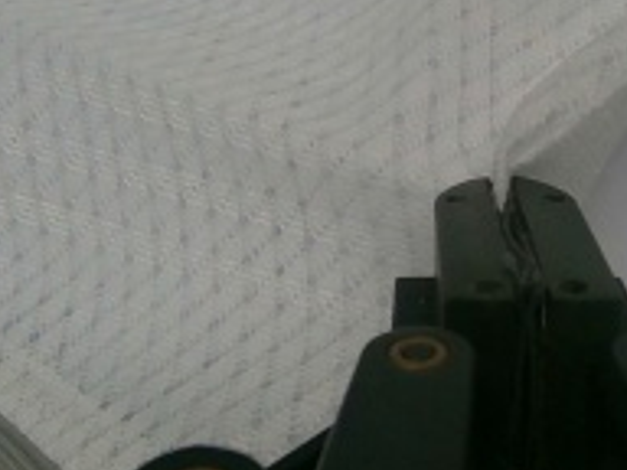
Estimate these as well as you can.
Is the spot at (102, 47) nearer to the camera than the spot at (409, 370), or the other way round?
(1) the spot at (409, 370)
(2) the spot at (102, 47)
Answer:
(1) the spot at (409, 370)
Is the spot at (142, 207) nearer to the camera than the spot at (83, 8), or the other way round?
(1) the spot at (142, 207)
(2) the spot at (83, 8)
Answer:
(1) the spot at (142, 207)
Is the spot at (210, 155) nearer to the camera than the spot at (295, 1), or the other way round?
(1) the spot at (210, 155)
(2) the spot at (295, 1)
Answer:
(1) the spot at (210, 155)
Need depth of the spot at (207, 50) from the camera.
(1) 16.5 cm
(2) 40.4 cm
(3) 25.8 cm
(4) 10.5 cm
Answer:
(1) 16.5 cm
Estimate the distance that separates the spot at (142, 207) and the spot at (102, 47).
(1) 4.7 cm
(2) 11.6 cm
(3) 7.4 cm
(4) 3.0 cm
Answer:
(1) 4.7 cm
